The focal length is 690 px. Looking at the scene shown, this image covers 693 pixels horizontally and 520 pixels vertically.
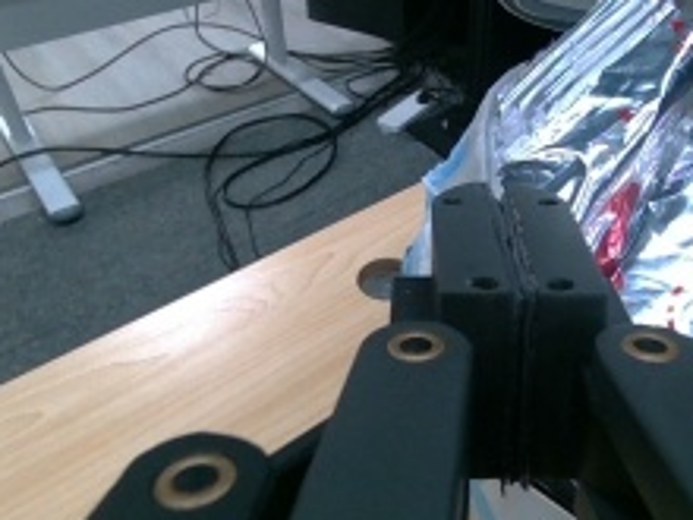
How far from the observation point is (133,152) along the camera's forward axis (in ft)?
6.101

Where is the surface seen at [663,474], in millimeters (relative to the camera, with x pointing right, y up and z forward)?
(28, -19, 57)

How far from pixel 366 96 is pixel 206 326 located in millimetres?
1579

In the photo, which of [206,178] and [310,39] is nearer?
[206,178]

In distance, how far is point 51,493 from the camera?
1.454 ft

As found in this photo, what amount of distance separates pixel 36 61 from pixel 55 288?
107.1 cm

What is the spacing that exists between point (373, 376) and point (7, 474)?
452 millimetres

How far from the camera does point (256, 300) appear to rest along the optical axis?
55.2cm

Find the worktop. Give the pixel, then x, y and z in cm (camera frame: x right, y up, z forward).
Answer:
(99, 395), at (-16.5, -9.2, 49.7)

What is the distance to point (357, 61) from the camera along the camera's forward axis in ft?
7.155

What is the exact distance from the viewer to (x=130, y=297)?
148.3 cm

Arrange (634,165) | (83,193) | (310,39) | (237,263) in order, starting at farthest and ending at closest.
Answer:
(310,39)
(83,193)
(237,263)
(634,165)

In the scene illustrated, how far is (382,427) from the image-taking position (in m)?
0.065

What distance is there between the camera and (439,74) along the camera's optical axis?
6.820ft

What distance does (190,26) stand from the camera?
7.936 ft

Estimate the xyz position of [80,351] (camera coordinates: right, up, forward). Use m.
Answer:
(-0.189, -0.066, 0.528)

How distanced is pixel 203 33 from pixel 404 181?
106.1 cm

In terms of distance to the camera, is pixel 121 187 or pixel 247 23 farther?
pixel 247 23
